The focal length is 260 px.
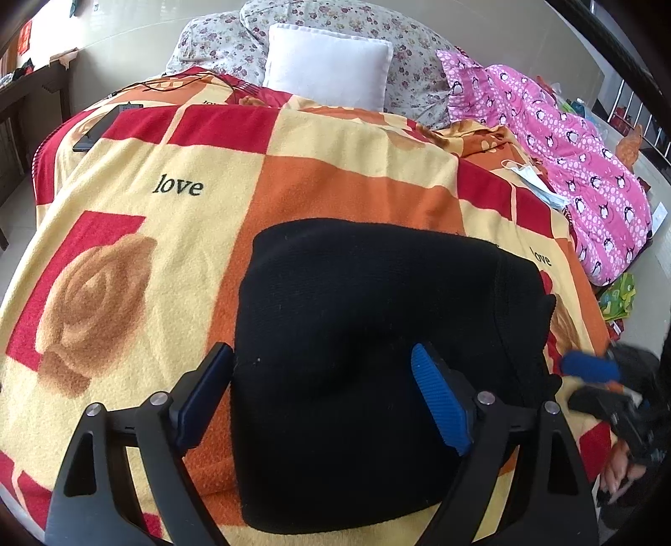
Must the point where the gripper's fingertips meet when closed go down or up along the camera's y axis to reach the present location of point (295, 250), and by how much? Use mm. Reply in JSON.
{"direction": "up", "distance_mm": 47}

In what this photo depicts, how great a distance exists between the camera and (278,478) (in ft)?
0.280

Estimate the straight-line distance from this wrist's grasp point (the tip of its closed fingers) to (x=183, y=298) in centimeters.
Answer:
9.3

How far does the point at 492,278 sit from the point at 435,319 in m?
0.052

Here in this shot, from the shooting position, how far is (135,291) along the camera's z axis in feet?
0.464

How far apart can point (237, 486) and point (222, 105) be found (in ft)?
1.145

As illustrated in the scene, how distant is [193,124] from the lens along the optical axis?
231 millimetres

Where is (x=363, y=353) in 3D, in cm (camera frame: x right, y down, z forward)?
(1.8, 3.5, 11.0)

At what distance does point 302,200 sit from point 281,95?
54.9 cm

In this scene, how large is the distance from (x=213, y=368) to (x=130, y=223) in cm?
16.8

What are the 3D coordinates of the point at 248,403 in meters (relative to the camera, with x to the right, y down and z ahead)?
(-0.032, 0.056, 0.099)

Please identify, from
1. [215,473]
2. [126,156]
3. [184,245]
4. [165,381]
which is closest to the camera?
[215,473]

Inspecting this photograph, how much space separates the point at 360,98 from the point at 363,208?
0.590 m

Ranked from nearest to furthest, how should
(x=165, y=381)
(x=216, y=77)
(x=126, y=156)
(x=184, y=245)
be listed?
(x=165, y=381)
(x=184, y=245)
(x=126, y=156)
(x=216, y=77)

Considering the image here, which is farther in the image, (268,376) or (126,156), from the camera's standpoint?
(126,156)

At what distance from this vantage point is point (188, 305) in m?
0.147

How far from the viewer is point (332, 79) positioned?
583 mm

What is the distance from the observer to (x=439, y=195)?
0.874ft

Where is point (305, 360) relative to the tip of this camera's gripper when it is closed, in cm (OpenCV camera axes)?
(-0.7, 0.0, -2.9)

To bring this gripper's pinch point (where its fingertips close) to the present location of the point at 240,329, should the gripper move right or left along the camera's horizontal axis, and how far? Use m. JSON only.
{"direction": "left", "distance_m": 0.039}

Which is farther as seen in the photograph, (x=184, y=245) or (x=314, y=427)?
(x=184, y=245)

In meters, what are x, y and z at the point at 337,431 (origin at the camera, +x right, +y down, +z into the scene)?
(0.006, 0.067, 0.095)

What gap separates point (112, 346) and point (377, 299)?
0.518 ft

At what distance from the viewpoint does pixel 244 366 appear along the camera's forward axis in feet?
0.341

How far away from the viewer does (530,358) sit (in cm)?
10.4

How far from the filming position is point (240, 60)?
60.4 centimetres

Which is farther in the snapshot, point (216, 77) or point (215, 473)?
point (216, 77)
